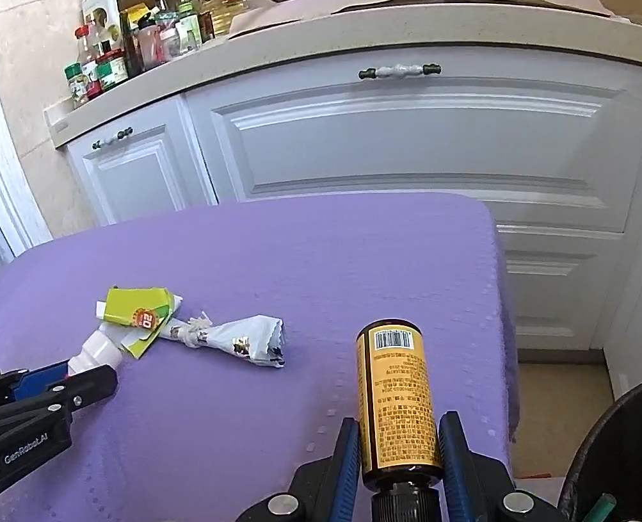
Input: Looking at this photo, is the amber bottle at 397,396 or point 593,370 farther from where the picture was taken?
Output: Point 593,370 sits farther back.
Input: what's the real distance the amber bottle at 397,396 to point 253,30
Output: About 665 millimetres apart.
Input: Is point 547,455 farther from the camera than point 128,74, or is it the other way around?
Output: Point 128,74 sits farther back.
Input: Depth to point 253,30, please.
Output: 585 millimetres.
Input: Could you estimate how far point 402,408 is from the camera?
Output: Point 402,408 sits about 102 millimetres away.
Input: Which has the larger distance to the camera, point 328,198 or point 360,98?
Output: Looks like point 360,98.
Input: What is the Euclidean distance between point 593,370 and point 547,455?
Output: Just about 260 millimetres.
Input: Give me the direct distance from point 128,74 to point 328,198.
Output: roughly 698 millimetres
